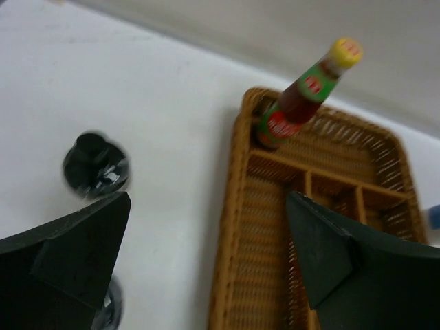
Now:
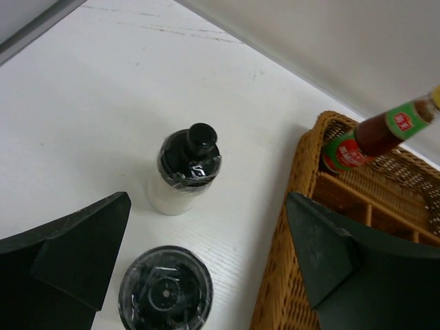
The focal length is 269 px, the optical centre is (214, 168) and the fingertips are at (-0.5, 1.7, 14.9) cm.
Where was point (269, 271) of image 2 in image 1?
[218, 258]
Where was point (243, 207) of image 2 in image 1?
[185, 202]
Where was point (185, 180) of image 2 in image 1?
[92, 191]
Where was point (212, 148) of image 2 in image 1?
[106, 153]
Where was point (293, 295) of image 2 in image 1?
[240, 276]
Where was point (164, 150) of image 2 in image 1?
[65, 167]
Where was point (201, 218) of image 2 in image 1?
[142, 223]
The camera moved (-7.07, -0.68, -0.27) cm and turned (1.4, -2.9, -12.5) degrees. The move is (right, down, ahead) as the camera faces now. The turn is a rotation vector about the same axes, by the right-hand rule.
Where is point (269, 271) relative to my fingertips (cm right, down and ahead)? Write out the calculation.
In image 1: (218, 258)
Lens distortion: small
With the camera's turn undone = (218, 258) rotated by (-1.4, 2.9, 12.5) degrees = (211, 266)
Shift in x = 211 - 269 = -58 px
Pixels from centre = 211 - 214 = -3 px
Depth = (focal length × move right - pixels from centre × move ahead) / shift = (269 × (-7.07) - (-3) × (-0.27)) / (-58) = (-1901.83 - 0.81) / (-58) = -1902.64 / (-58) = 32.8 cm
Right of the camera = (x - centre x) × depth / focal length = (269 - 214) × 32.8 / 269 = 6.7 cm
Down from the camera = (y - centre y) × depth / focal length = (271 - 168) × 32.8 / 269 = 12.6 cm
From the fingertips = (right, down, depth) - fingertips = (6.7, 12.6, 32.8) - (-0.5, 1.7, 14.9) = (7.2, 10.9, 17.9) cm
Between the fingers? no
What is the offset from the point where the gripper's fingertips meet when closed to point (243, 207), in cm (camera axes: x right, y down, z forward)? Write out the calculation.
In image 1: (185, 202)
Lens distortion: small
With the camera's turn undone = (185, 202) rotated by (-1.4, 2.9, 12.5) degrees = (191, 203)
Shift in x = 191 - 243 = -52 px
Pixels from centre = 191 - 214 = -23 px
Depth = (focal length × move right - pixels from centre × move ahead) / shift = (269 × (-7.07) - (-23) × (-0.27)) / (-52) = (-1901.83 - 6.21) / (-52) = -1908.04 / (-52) = 36.7 cm
Right of the camera = (x - centre x) × depth / focal length = (243 - 214) × 36.7 / 269 = 4.0 cm
Down from the camera = (y - centre y) × depth / focal length = (207 - 168) × 36.7 / 269 = 5.3 cm
From the fingertips = (right, down, depth) - fingertips = (4.0, 5.3, 36.7) - (-0.5, 1.7, 14.9) = (4.5, 3.6, 21.8) cm
Between the fingers? no
